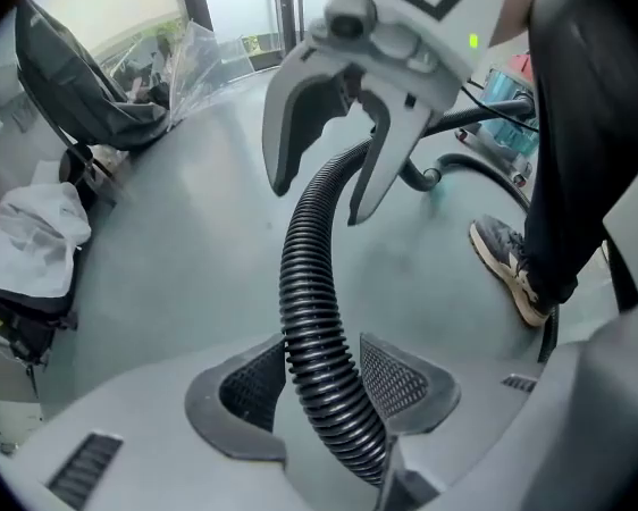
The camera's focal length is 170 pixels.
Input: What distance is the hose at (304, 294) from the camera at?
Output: roughly 10.9 cm
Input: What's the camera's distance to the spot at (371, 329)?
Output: roughly 26.5 cm
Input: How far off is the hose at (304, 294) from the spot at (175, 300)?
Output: roughly 34.1 cm
